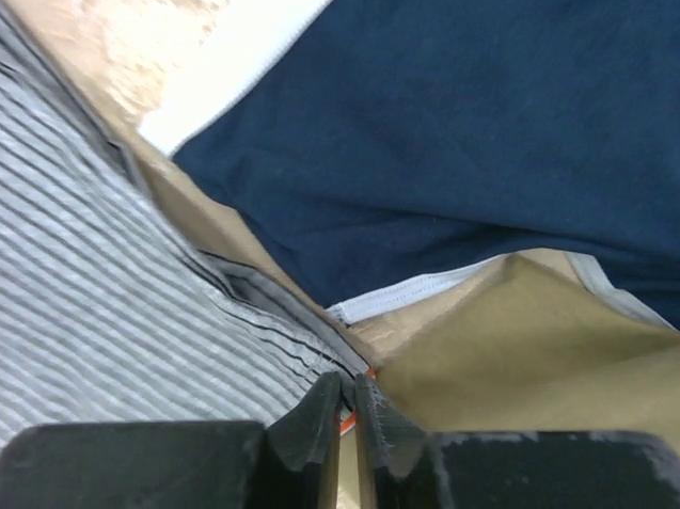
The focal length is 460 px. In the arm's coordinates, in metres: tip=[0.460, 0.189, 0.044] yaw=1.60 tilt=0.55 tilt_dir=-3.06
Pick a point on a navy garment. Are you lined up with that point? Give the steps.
Navy garment: pixel (461, 130)
Spot straight below the gripper: (350, 336)
Offset right in the picture: about 0.037 m
Offset up in the picture: about 0.076 m
Picture right, in the arm's axes = (cos(yaw), sin(yaw)) = (cos(1.60), sin(1.60)) = (-0.029, 1.000)
Picture up, in the arm's axes = (-sin(yaw), cos(yaw)) = (-1.000, -0.029)
Move = offset right * picture right + offset up * picture up = 0.037 * (-0.029, 1.000) + 0.076 * (-1.000, -0.029) = (-0.077, 0.035) m
Target = tip + move = (0.460, 0.189) + (-0.077, 0.035) = (0.383, 0.224) m
Length of the move = sqrt((-0.077)^2 + 0.035^2) = 0.085 m
Lined up (within 0.02 m)? 0.085 >= 0.02, so no
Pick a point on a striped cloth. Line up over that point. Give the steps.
Striped cloth: pixel (72, 321)
Spot straight below the gripper: (350, 336)
Offset right in the picture: about -0.111 m
Offset up in the picture: about 0.004 m
Picture right, in the arm's axes = (cos(yaw), sin(yaw)) = (cos(1.60), sin(1.60)) = (-0.029, 1.000)
Picture up, in the arm's axes = (-sin(yaw), cos(yaw)) = (-1.000, -0.029)
Move = offset right * picture right + offset up * picture up = -0.111 * (-0.029, 1.000) + 0.004 * (-1.000, -0.029) = (-0.001, -0.111) m
Target = tip + move = (0.460, 0.189) + (-0.001, -0.111) = (0.459, 0.078) m
Length of the move = sqrt((-0.001)^2 + (-0.111)^2) = 0.111 m
Lined up before the move (within 0.02 m)? 0.111 >= 0.02, so no
